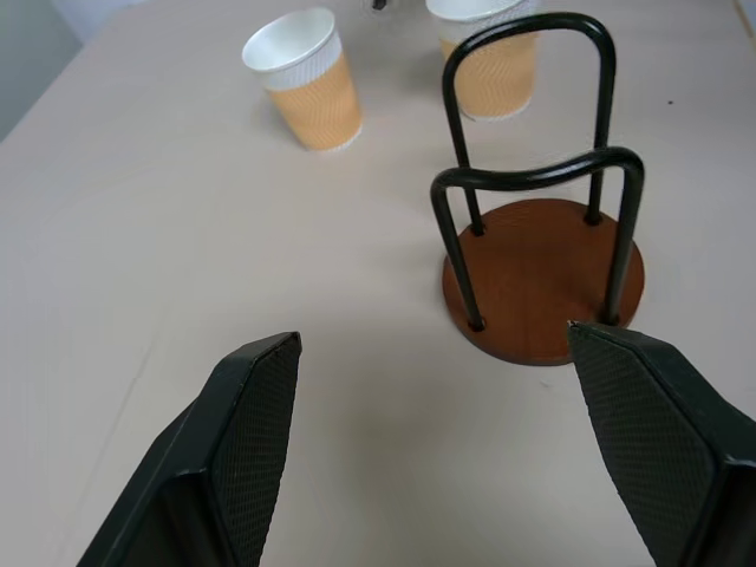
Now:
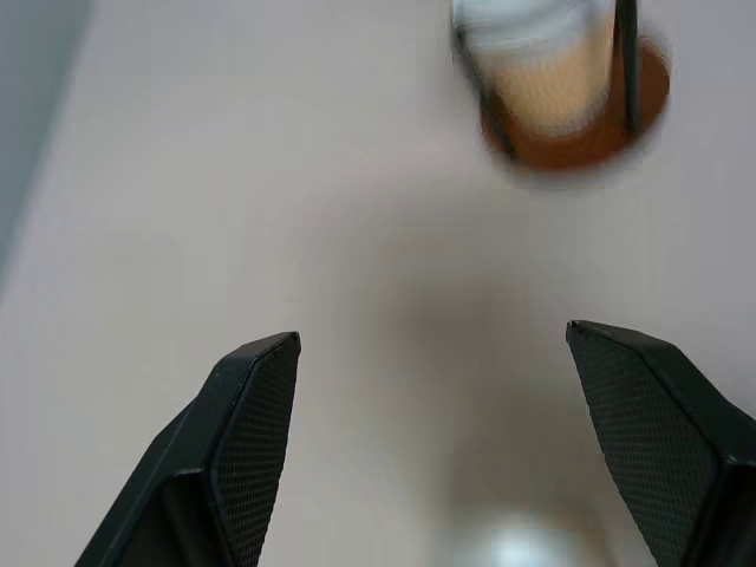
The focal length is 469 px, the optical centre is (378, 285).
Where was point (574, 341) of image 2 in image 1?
on the gripper
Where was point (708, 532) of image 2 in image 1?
on the gripper
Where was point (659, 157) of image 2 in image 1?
hidden
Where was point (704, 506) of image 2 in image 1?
on the gripper
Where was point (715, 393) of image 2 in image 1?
on the gripper
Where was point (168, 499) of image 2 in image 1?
on the gripper
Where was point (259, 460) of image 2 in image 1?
on the gripper
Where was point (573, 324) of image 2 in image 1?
on the gripper
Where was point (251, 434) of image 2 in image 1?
on the gripper
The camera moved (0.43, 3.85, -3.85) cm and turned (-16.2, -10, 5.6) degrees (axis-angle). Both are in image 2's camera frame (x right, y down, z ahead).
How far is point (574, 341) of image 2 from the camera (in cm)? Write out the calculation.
Same point in image 1: it moves with the camera, so can't triangulate
Depth ≈ 10.5 cm
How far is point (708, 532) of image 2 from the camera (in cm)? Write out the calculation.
Same point in image 1: it moves with the camera, so can't triangulate
Depth ≈ 6.2 cm
